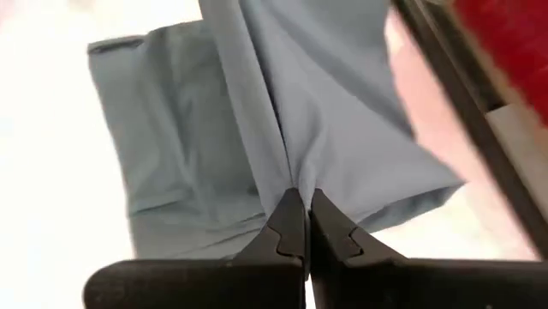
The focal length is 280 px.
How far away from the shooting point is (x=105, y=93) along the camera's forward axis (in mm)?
275

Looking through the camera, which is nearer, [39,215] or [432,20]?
[39,215]

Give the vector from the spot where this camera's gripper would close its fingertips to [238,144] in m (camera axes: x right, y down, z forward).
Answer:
(-0.047, -0.030, 0.169)

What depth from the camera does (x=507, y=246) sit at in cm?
33.0

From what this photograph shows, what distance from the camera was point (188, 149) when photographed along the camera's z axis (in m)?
0.27

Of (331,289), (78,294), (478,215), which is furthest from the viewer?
(478,215)

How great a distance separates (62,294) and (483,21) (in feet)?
1.84

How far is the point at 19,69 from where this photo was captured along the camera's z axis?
0.26 m

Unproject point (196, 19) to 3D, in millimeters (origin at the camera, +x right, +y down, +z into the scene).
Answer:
(-89, -155, 314)

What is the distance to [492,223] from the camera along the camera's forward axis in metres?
0.33

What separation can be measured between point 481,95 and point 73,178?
1.611ft

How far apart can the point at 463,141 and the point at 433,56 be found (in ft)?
0.39

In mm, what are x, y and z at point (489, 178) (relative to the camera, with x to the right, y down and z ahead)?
(270, 29, 346)

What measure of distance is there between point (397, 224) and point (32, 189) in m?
0.36

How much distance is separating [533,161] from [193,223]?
437mm

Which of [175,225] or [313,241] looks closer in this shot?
[313,241]

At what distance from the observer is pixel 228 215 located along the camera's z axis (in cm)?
26.1

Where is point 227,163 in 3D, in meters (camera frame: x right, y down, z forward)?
(-0.047, 0.008, 0.273)

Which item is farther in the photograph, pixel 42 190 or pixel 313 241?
pixel 42 190

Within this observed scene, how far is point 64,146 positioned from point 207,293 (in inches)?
11.49

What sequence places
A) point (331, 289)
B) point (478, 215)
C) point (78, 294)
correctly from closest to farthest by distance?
1. point (331, 289)
2. point (78, 294)
3. point (478, 215)

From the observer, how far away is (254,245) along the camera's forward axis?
0.06 m

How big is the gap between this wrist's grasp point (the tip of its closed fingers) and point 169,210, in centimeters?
18.7

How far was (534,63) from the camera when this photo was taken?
33.8 cm

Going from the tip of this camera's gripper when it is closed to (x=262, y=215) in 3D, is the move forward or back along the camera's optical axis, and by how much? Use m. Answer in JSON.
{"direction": "forward", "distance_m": 0.157}

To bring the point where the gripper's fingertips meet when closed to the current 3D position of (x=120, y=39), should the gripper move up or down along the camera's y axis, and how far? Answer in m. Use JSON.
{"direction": "up", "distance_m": 0.139}

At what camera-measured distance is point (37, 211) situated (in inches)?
9.51
